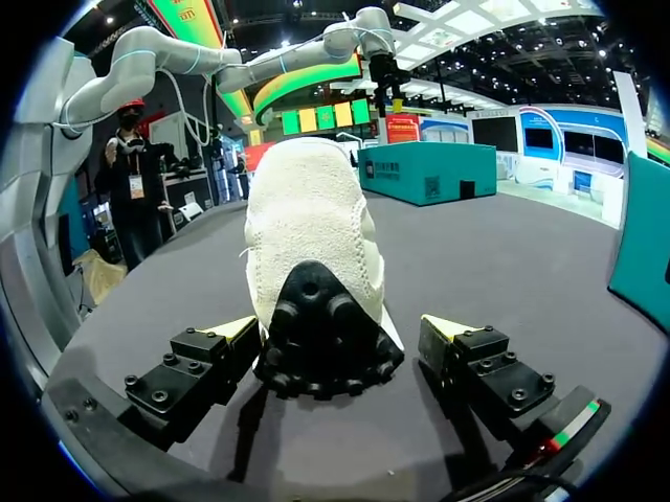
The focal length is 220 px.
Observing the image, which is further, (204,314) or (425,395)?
(204,314)

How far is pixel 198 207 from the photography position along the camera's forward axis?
2.003 metres

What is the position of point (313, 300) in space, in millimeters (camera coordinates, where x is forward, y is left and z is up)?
(86, 11, -24)

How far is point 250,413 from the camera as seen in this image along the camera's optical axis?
0.283 feet

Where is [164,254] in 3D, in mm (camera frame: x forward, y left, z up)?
(356, 363, -29)

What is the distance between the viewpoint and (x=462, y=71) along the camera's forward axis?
465.8 cm

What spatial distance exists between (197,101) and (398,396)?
262.23 inches

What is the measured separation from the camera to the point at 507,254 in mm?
211

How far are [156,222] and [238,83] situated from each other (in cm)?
122.2

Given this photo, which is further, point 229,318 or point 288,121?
point 288,121

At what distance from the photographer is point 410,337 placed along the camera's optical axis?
0.438 feet

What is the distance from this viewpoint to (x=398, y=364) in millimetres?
111

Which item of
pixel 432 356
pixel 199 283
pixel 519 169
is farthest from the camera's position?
pixel 519 169

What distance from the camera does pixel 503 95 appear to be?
4405mm

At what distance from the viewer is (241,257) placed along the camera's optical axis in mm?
299

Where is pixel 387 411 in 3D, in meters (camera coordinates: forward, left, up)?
(0.085, -0.024, -0.086)

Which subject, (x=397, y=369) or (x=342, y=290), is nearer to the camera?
(x=342, y=290)

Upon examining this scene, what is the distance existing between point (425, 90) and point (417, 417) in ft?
28.894

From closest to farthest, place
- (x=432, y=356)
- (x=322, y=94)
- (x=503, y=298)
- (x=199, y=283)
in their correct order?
1. (x=432, y=356)
2. (x=503, y=298)
3. (x=199, y=283)
4. (x=322, y=94)

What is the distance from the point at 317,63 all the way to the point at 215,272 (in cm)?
68.9

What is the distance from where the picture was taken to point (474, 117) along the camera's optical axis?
5.586 meters

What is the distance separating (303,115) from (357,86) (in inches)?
86.34

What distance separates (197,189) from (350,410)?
8.678ft
